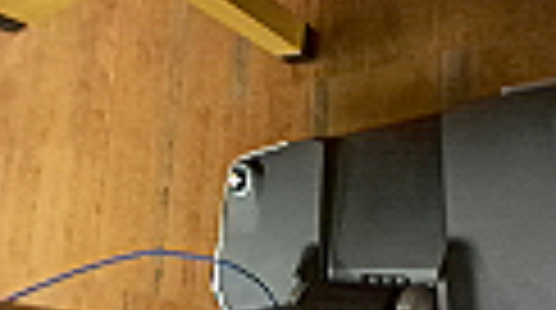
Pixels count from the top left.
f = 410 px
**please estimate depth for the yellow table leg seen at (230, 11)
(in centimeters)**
84.6 centimetres

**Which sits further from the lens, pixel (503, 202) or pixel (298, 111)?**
Pixel (298, 111)

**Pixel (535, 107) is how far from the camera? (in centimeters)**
48.2 centimetres

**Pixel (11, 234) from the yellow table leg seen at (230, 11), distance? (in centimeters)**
214.7 centimetres

